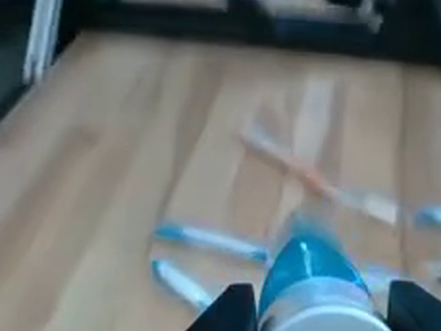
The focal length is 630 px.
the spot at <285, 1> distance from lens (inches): 30.6
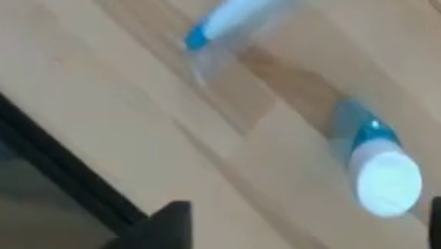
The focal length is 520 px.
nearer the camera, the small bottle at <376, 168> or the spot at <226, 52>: small bottle at <376, 168>
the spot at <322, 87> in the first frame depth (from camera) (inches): 25.7
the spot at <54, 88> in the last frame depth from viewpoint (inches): 11.3
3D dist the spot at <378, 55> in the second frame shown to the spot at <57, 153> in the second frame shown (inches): 6.9
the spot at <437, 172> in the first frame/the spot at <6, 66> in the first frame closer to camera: spot at <437, 172> in the first frame
